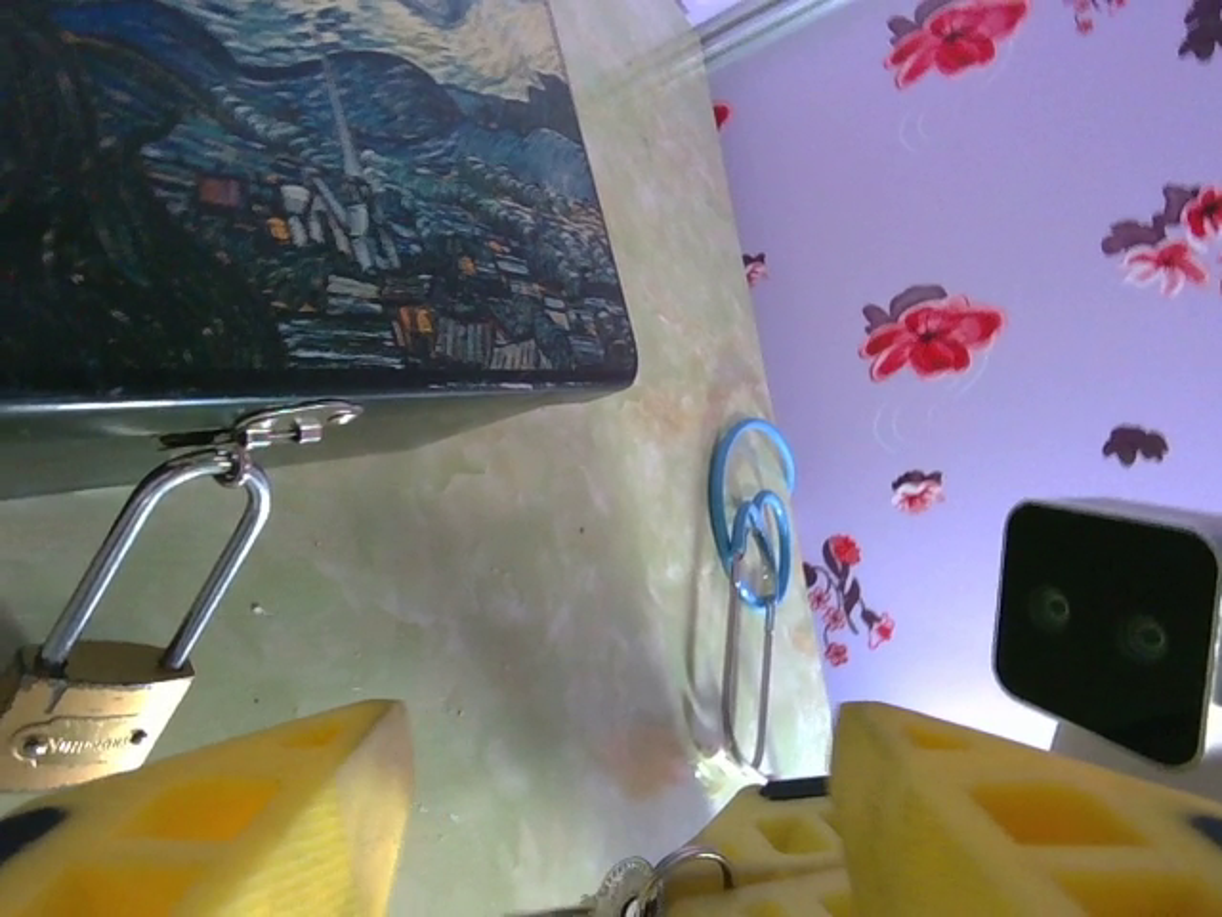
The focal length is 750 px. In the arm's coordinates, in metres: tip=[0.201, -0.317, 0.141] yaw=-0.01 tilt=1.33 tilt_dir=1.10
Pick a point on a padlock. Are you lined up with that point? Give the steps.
Padlock: pixel (86, 707)
Going straight down, the gripper lands at: (124, 753)
Error right in the image ≈ -0.011 m
Error up in the image ≈ 0.006 m
Image right, in the arm's axes = (cos(yaw), sin(yaw)) = (cos(-0.01), sin(-0.01)) = (1.000, -0.010)
Image up, in the arm's axes = (-sin(yaw), cos(yaw)) = (0.010, 1.000)
Move = error right × image right + error up × image up = -0.011 × (1.000, -0.010) + 0.006 × (0.010, 1.000) = (-0.011, 0.006) m
Target = tip + move = (0.201, -0.317) + (-0.011, 0.006) = (0.190, -0.311) m
Distance to move = √((-0.011)² + 0.006²) = 0.013 m
Lined up (within 0.02 m)? 0.013 < 0.02, so yes
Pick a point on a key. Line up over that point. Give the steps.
Key: pixel (636, 883)
Going straight down, the gripper lands at: (124, 753)
Error right in the image ≈ 0.027 m
Error up in the image ≈ -0.021 m
Image right, in the arm's axes = (cos(yaw), sin(yaw)) = (cos(-0.01), sin(-0.01)) = (1.000, -0.010)
Image up, in the arm's axes = (-sin(yaw), cos(yaw)) = (0.010, 1.000)
Move = error right × image right + error up × image up = 0.027 × (1.000, -0.010) + (-0.021) × (0.010, 1.000) = (0.027, -0.021) m
Target = tip + move = (0.201, -0.317) + (0.027, -0.021) = (0.228, -0.338) m
Distance to move = √(0.027² + (-0.021)²) = 0.034 m
Lined up before the move (within 0.02 m)? 0.034 ≥ 0.02, so no
